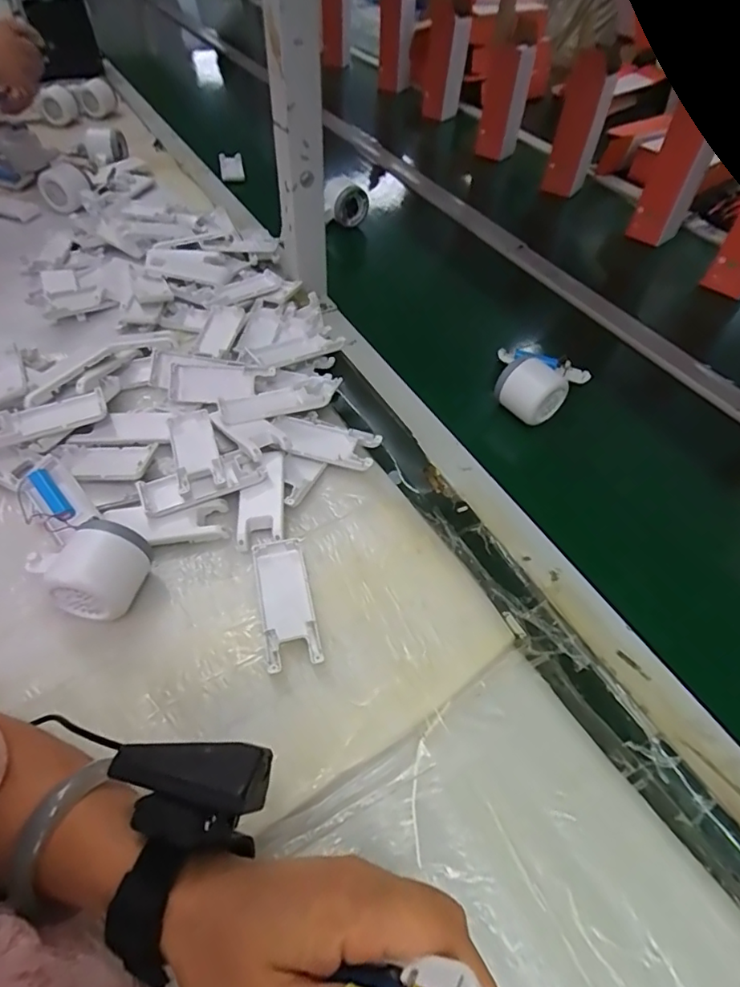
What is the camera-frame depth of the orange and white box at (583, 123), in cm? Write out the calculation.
Opposite edges: (601, 49), (555, 195)
Physical size parallel to the image plane ≈ 26.2 cm
Size in pixels = √((601 - 555)² + (195 - 49)²) = 153 px
Focal length ≈ 520 px
Depth = focal length · physical size / size in pixels = 520 · 26.2 / 153 = 89.0 cm
